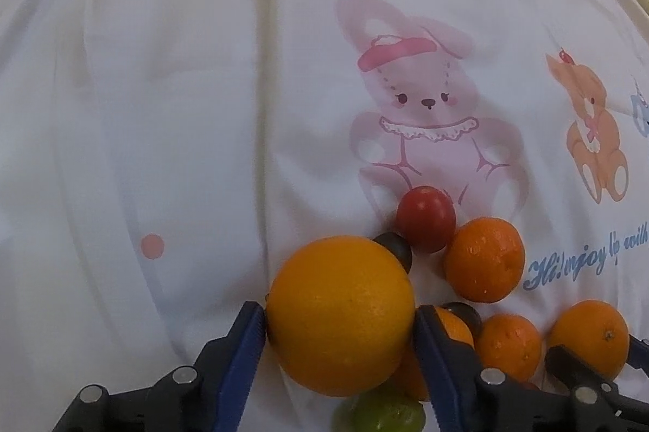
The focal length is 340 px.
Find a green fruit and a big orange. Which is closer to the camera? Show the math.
Green fruit: pixel (388, 420), depth ≈ 12.6 cm
Big orange: pixel (339, 305), depth ≈ 10.1 cm
Comparison: 10.1 < 12.6
Closer to the camera: big orange
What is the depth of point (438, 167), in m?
0.174
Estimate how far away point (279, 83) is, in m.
0.142
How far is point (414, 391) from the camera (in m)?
0.130
